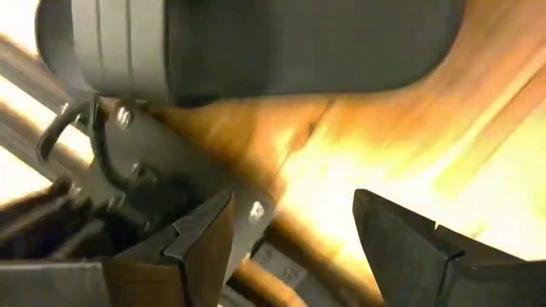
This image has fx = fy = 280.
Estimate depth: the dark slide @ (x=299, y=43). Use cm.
About 15.2 cm.
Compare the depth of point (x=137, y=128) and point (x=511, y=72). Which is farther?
Point (x=137, y=128).
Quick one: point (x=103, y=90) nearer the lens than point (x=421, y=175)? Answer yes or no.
Yes.
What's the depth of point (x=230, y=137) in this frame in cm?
About 19.2 cm.
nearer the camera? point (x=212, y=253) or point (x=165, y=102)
Point (x=212, y=253).
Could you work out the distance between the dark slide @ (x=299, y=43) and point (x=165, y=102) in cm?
About 7.8 cm.
